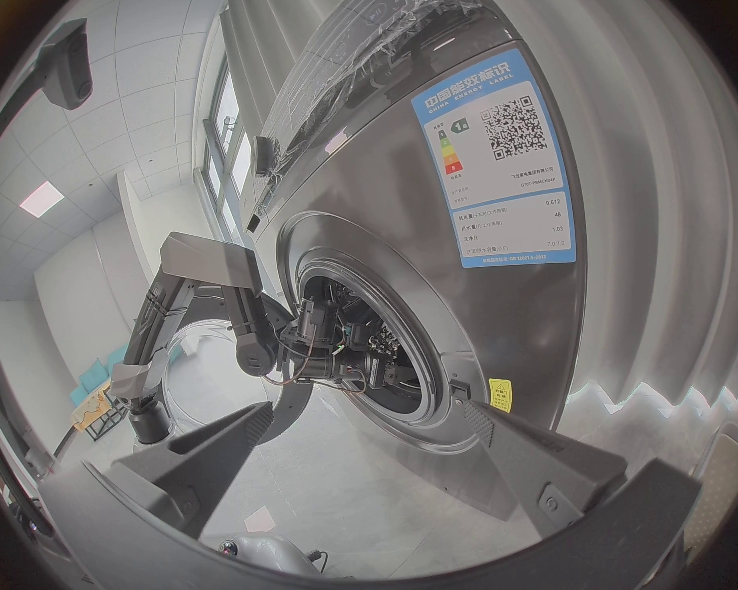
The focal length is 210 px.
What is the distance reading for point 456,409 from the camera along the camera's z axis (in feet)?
0.700

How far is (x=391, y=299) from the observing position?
0.215m

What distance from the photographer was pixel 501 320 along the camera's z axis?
122 mm

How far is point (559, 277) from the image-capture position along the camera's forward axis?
8.5cm

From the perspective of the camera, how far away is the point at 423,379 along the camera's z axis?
0.230 meters

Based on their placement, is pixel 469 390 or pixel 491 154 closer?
pixel 491 154

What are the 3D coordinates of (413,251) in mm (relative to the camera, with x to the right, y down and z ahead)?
(33, -32, 152)

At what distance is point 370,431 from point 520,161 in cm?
67.1

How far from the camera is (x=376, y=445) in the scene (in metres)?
0.596

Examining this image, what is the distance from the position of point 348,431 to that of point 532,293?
80.0 cm

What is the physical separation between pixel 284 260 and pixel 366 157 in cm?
29.7

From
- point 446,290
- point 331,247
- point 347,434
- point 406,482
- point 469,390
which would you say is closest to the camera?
point 446,290

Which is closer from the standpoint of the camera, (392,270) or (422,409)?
(392,270)

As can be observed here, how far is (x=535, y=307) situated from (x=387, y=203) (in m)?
0.121

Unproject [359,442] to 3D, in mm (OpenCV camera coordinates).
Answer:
(-33, 517, 633)

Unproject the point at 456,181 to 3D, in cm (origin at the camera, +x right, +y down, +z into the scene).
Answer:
(4.9, -6.5, 10.4)

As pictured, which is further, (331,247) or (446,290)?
(331,247)

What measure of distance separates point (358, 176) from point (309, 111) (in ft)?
0.250

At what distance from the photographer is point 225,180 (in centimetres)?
208.3

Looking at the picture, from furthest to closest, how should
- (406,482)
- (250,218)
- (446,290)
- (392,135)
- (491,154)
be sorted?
(406,482), (250,218), (446,290), (392,135), (491,154)

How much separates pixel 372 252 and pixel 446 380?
15.5cm

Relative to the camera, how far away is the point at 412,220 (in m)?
0.139

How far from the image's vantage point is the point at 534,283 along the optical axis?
9.7 centimetres
